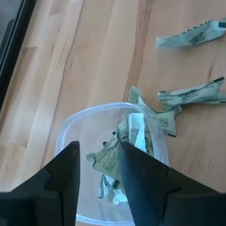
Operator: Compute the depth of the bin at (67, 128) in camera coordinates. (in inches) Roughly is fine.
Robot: about 7 inches
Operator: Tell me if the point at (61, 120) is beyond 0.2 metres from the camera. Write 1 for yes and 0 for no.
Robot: 1
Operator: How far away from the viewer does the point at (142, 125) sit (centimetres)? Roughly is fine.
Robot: about 14 centimetres
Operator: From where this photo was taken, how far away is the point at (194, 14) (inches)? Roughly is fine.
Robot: about 8 inches
